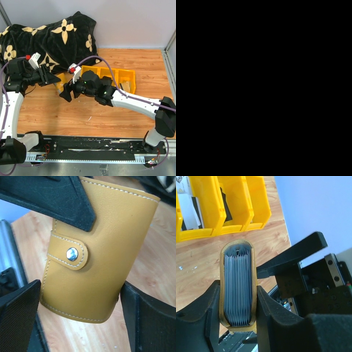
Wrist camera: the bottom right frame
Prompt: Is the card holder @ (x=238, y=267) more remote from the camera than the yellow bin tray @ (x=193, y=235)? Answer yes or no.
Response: No

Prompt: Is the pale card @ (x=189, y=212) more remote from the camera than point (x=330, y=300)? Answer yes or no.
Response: Yes

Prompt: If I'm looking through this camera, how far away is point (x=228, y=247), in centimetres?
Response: Estimated at 13.0 centimetres.

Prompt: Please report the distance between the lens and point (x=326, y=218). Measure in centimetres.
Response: About 83.1 centimetres.

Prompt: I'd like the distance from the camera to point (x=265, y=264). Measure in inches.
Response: Approximately 8.1 inches.

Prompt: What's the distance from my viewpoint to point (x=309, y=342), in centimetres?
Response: It's about 3.2 centimetres away.

